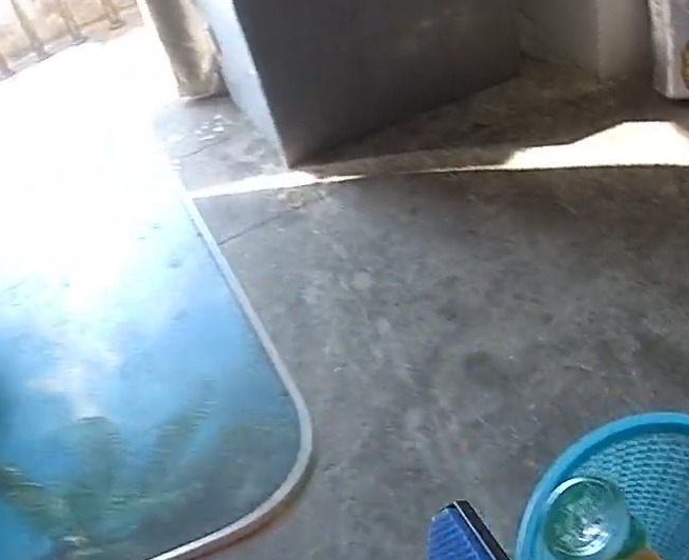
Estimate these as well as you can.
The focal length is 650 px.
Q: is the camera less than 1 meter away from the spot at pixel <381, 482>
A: yes
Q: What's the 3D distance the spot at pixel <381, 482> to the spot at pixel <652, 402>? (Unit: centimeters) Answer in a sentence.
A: From the spot at pixel <381, 482> to the spot at pixel <652, 402> it is 35.7 centimeters.
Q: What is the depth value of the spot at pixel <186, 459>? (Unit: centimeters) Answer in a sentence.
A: From the lens, the spot at pixel <186, 459> is about 23.3 centimeters away.
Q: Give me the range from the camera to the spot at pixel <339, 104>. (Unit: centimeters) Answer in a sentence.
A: Looking through the camera, the spot at pixel <339, 104> is about 117.2 centimeters away.
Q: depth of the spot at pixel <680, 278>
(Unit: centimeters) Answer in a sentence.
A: The spot at pixel <680, 278> appears at a camera distance of 86.3 centimeters.
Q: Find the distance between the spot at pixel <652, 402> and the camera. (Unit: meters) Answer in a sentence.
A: From where the picture was taken, the spot at pixel <652, 402> is about 0.735 meters away.
